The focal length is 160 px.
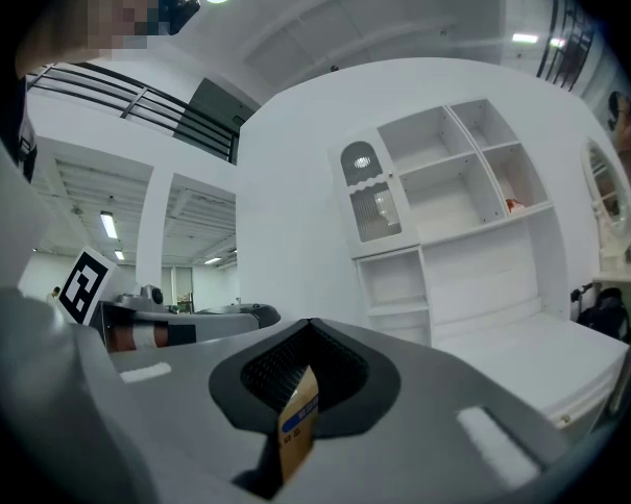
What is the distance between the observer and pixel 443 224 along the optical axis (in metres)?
0.677

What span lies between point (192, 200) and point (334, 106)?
2.257m

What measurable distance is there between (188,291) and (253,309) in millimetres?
7423

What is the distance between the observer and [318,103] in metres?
1.138

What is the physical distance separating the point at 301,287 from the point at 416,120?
1.239 m

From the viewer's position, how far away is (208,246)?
422.5 cm

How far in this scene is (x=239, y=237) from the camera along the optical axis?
162.3cm

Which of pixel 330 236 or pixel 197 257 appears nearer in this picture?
pixel 330 236

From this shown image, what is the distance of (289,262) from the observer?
1.199 metres

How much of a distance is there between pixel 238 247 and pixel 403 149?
1698mm

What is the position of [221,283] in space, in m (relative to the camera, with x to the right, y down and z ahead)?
(-3.885, 1.346, 5.954)

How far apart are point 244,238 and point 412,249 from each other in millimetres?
1507

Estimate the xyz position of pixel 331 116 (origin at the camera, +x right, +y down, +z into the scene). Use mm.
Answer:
(132, -1129, 1056)

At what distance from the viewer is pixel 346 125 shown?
976 mm

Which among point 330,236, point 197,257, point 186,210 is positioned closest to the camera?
point 330,236

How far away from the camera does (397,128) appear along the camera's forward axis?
63.5cm

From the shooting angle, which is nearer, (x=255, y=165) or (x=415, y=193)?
(x=415, y=193)

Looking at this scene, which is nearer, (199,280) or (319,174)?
(319,174)

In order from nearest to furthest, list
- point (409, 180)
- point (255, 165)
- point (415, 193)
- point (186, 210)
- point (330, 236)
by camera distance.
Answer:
point (409, 180) < point (415, 193) < point (330, 236) < point (255, 165) < point (186, 210)

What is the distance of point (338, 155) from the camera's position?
75.0 cm

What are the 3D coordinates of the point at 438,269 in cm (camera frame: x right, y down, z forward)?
(62.4, 9.2, 68.5)

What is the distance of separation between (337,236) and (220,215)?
2.536 meters

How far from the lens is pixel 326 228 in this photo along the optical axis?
1037 mm
